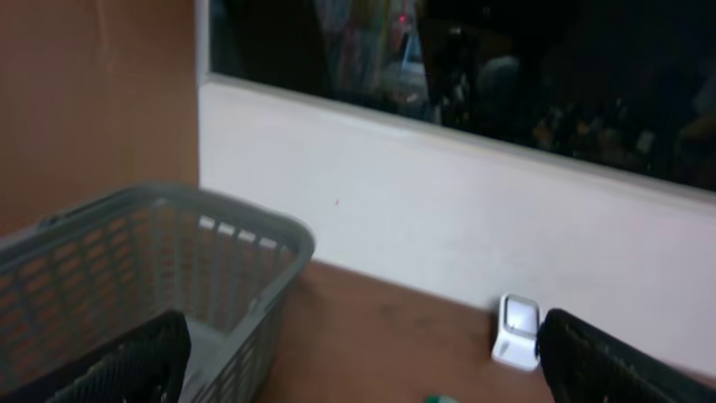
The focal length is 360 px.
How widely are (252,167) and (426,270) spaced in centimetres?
46.2

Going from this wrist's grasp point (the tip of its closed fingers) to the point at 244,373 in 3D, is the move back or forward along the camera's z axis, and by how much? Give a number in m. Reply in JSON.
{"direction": "forward", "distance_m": 0.326}

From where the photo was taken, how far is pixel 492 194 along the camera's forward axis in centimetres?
73.6

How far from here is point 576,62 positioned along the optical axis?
64.8 cm

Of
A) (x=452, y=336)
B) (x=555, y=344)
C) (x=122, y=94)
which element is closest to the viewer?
(x=555, y=344)

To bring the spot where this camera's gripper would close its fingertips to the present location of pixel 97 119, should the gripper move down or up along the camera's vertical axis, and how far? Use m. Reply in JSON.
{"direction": "up", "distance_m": 0.161}

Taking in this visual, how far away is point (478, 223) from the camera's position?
30.11 inches

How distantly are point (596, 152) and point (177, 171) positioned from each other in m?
0.85

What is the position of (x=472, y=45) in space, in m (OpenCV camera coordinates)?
(0.207, -0.289, 0.672)

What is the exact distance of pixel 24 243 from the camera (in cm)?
39.2

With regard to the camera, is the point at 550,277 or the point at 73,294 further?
the point at 550,277

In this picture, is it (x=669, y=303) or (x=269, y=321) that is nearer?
(x=269, y=321)

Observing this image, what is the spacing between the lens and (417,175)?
0.76 meters

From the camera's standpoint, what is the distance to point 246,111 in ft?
2.54

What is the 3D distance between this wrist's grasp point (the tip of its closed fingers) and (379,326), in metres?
0.69

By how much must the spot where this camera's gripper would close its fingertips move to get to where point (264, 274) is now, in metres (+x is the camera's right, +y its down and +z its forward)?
(-0.142, 0.076, 0.444)

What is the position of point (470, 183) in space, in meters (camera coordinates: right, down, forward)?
(0.222, -0.037, 0.738)

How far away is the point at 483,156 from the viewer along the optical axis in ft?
2.34

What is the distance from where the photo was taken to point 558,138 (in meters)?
0.70

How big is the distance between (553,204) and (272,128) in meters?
0.60

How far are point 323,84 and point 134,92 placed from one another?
0.34m

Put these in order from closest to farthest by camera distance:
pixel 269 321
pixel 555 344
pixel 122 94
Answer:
pixel 555 344, pixel 269 321, pixel 122 94

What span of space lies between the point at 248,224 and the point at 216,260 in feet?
0.31

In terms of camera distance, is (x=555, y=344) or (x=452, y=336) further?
(x=452, y=336)

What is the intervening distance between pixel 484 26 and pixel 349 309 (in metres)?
0.61

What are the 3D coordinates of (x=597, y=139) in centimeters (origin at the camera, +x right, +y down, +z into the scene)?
(45.3, -11.8, 69.0)

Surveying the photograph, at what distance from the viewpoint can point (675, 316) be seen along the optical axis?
2.456ft
